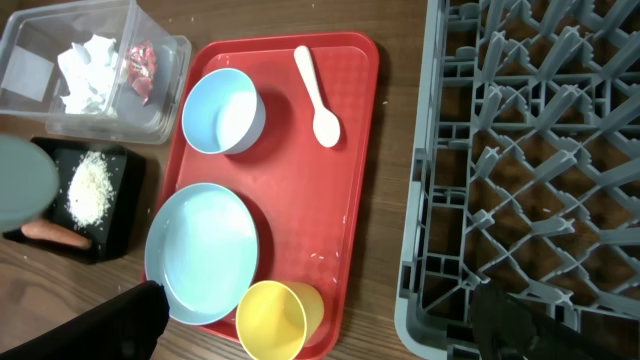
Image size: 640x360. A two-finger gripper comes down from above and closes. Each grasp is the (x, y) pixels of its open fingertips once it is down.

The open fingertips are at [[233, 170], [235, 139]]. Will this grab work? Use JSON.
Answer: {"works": true}

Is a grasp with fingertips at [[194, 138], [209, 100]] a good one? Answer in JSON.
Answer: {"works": false, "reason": "finger_hits_object"}

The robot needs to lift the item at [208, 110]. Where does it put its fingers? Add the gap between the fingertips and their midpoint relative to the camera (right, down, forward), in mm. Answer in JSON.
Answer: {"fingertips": [[243, 107], [252, 64]], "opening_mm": 65, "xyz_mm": [-96, -131, 453]}

